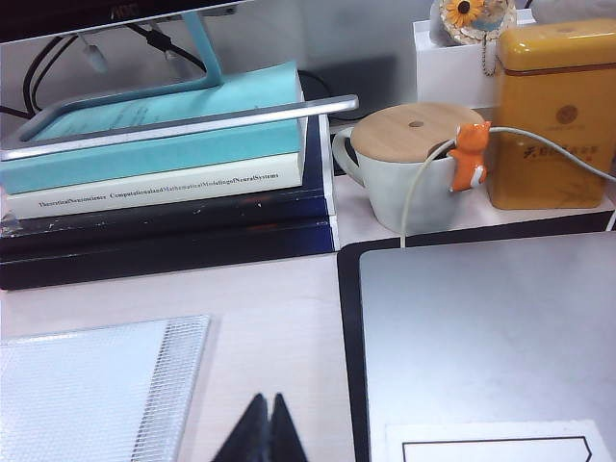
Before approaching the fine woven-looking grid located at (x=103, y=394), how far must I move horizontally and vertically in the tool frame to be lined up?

left 0.123 m, down 0.147 m

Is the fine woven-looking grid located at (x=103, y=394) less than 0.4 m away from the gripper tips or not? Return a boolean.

true

